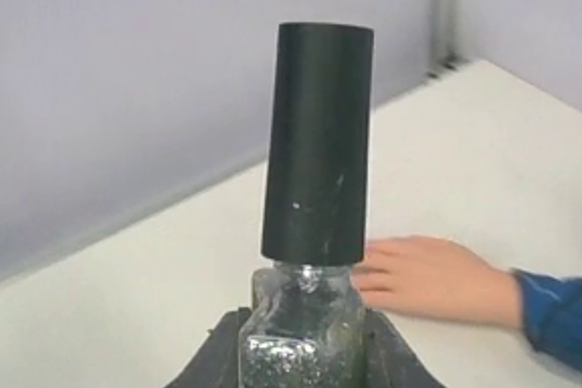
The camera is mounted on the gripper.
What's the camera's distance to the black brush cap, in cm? 11.5 cm.
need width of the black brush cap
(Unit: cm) 1.4 cm.
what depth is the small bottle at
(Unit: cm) 10.9 cm.
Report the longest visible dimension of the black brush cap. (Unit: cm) 3.4 cm.
